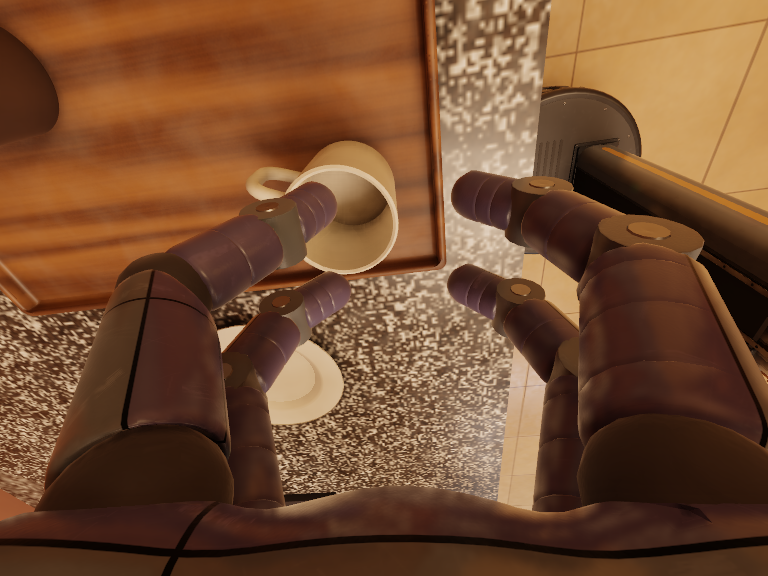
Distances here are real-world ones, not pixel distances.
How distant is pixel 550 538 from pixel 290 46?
330 mm

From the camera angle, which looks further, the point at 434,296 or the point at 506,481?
the point at 506,481

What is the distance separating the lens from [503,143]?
0.311 meters

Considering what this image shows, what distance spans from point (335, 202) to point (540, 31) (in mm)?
254

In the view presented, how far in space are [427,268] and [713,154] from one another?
1742 mm

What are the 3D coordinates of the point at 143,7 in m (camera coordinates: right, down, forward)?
(-0.182, -0.213, 0.252)

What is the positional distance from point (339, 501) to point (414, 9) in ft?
1.041

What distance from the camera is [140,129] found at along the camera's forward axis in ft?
0.990

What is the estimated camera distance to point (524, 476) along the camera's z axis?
296.4 cm

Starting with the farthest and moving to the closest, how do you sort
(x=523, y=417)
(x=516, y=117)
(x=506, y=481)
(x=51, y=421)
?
(x=506, y=481) → (x=523, y=417) → (x=51, y=421) → (x=516, y=117)

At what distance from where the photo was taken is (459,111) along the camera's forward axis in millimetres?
296

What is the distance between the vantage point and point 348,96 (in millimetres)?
284

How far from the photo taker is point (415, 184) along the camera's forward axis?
327 mm

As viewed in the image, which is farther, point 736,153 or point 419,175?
point 736,153

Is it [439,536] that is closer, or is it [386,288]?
[439,536]

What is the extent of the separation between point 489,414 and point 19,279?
67.2 cm

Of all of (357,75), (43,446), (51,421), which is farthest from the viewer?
(43,446)

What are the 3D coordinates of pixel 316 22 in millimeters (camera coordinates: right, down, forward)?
(-52, -204, 256)

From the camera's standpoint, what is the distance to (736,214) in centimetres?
64.4

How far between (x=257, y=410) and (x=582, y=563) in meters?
0.095

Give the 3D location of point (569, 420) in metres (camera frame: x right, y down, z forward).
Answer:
(0.050, 0.036, 0.090)

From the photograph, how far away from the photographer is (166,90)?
284mm

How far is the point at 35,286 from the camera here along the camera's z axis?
0.407 meters
